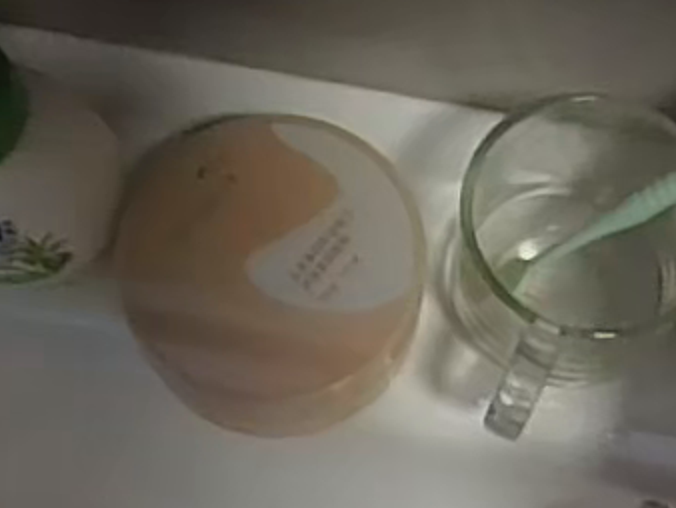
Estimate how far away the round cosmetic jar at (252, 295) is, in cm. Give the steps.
Edge pixels: (270, 113), (270, 438)
Physical size ≈ 11.5 cm
Apparent size = 438 − 113 = 325 px
Focal length ≈ 1160 px
Distance from the camera = focal length × physical size ÷ apparent size = 1160 × 11.5 ÷ 325 = 41.0 cm
